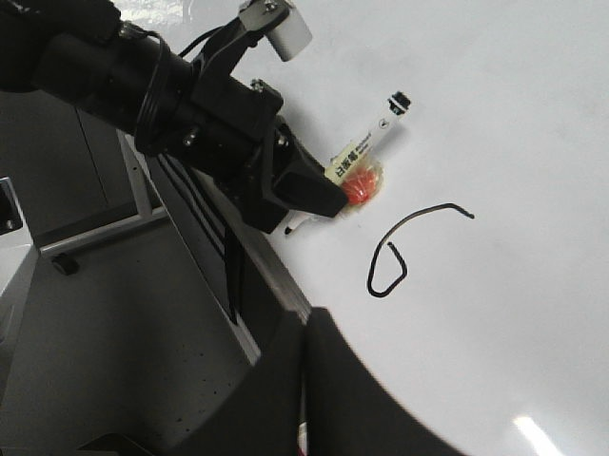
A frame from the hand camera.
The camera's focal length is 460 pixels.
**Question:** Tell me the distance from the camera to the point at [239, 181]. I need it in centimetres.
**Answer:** about 30.1 cm

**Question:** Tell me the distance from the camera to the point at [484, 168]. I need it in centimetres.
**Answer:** about 31.0 cm

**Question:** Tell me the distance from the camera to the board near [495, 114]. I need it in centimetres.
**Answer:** about 31.4 cm

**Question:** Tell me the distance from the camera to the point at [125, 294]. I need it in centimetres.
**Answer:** about 129.4 cm

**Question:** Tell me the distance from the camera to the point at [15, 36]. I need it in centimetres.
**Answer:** about 21.9 cm

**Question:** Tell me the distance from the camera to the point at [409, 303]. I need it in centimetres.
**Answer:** about 31.6 cm

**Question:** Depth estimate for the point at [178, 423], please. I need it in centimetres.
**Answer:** about 109.6 cm

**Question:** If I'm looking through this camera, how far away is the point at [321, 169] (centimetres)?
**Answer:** about 34.8 cm

